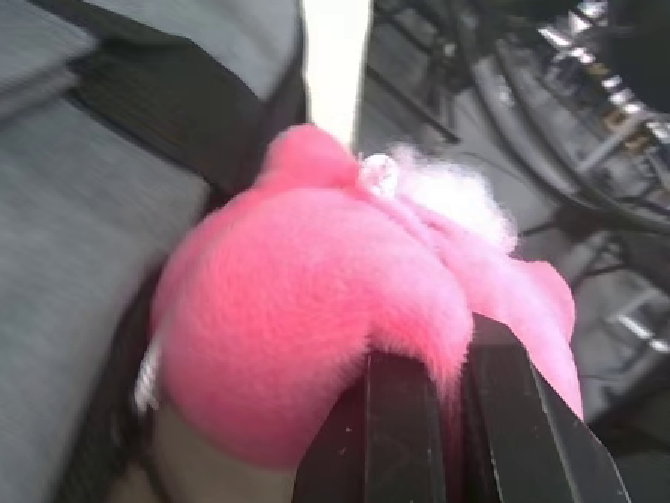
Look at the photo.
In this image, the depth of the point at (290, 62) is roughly 18 cm.
